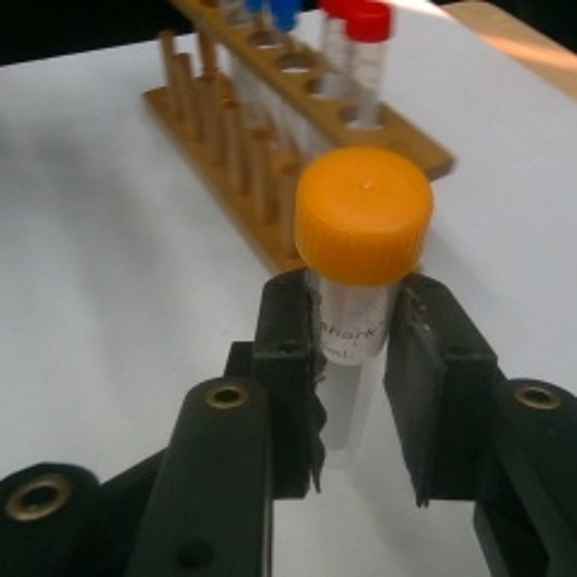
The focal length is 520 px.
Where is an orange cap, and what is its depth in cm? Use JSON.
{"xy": [366, 200], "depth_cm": 6.2}
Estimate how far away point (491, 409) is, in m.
0.07
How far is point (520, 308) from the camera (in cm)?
28.1
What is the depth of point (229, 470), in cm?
5.7
